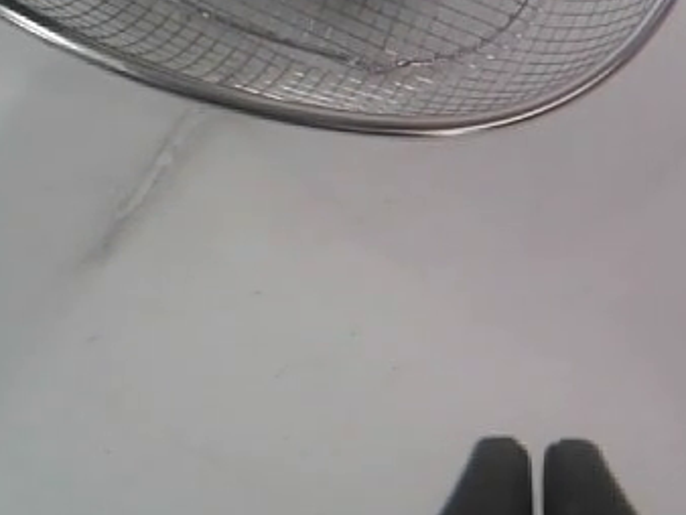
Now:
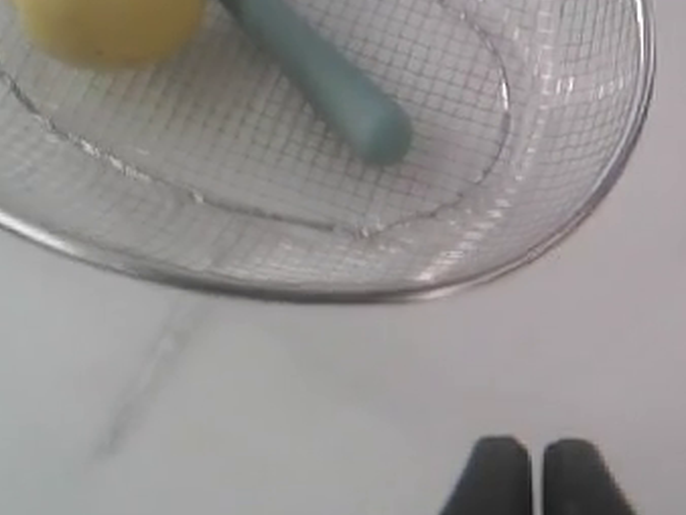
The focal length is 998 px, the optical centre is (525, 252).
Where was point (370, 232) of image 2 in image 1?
[386, 67]
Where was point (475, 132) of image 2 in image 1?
out of view
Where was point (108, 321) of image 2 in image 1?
[108, 133]
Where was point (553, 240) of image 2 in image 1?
[577, 91]
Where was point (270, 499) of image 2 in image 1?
[264, 329]
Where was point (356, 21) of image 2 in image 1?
out of view
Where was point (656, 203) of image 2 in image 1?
[683, 70]
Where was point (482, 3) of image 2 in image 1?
out of view
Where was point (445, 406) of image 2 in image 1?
[447, 255]
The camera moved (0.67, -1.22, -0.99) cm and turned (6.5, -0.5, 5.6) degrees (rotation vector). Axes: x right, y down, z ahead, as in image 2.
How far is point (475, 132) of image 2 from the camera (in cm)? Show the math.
Same point in image 1: out of view, so can't triangulate
Estimated depth ≈ 40.2 cm
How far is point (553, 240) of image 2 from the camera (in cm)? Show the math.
Same point in image 1: (577, 91)
Lens distortion: small
Without the rotation = (577, 91) rotated by (-6.5, 0.5, -5.6) degrees = (575, 201)
Disparity in y = 201 - 240 = -39 px
Pixels from centre = 201 - 252 = -51 px
Depth = (focal length × move down - pixels from centre × move ahead) / disparity = (998 × (-1.22) - (-51) × (-0.99)) / (-39) = (-1217.56 - 50.49) / (-39) = -1268.05 / (-39) = 32.5 cm
